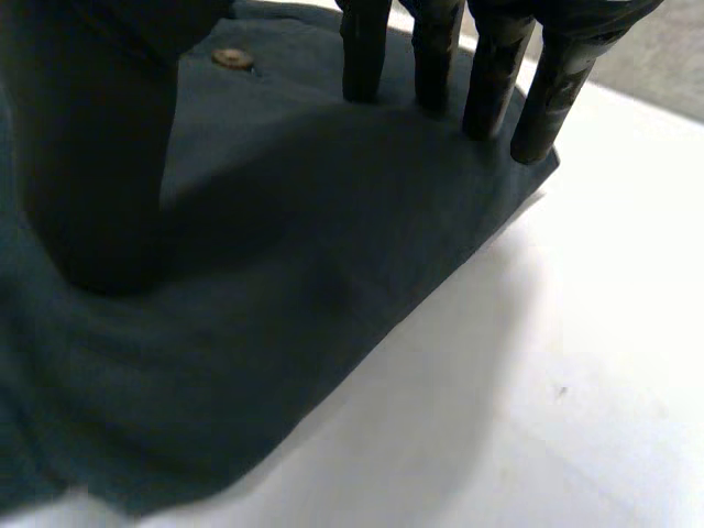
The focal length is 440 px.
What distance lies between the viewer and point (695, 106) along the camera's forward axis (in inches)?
19.05

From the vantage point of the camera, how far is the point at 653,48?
1.604ft

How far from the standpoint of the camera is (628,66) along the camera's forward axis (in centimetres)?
50.9

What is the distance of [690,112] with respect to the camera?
1.605 ft

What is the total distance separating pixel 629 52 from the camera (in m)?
0.504

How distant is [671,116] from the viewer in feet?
1.566
